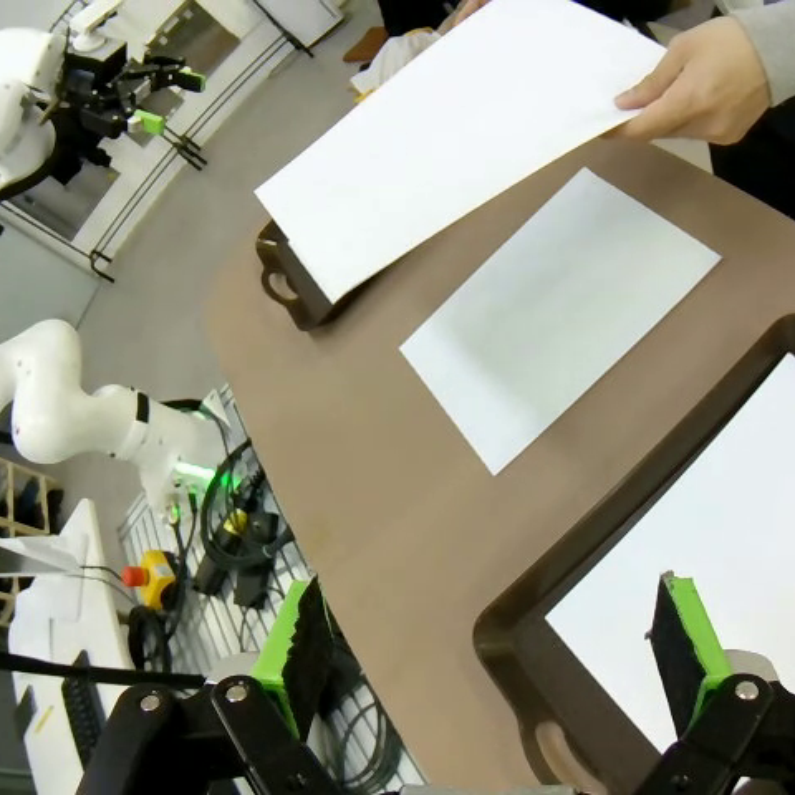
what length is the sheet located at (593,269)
29.4 centimeters

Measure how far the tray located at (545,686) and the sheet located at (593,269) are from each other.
39.3 centimeters

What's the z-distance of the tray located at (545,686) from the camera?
45.1 centimeters

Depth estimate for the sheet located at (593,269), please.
58.1 centimeters

